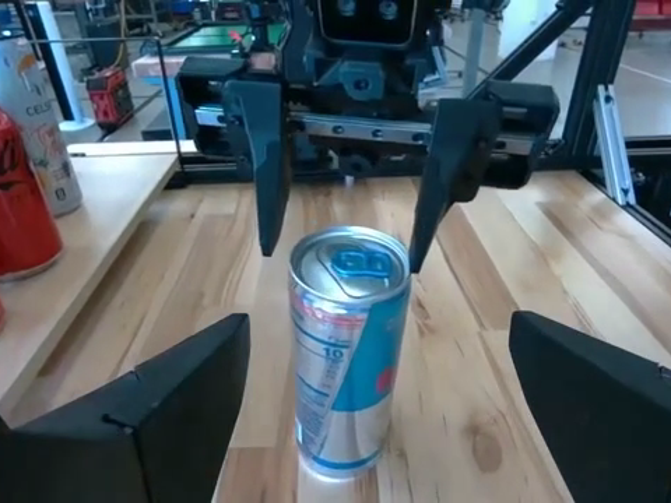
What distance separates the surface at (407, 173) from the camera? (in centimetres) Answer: 60.7 cm
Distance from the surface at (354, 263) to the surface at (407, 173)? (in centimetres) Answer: 44.3 cm
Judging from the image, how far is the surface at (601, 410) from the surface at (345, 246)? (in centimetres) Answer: 13.0 cm
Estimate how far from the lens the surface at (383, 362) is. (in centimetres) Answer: 19.7 cm
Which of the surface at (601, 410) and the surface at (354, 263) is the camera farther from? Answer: The surface at (354, 263)
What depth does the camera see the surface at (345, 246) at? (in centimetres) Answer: 19.4 cm
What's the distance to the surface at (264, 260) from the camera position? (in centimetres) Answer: 44.3 cm
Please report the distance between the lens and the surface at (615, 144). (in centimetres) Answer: 54.1 cm
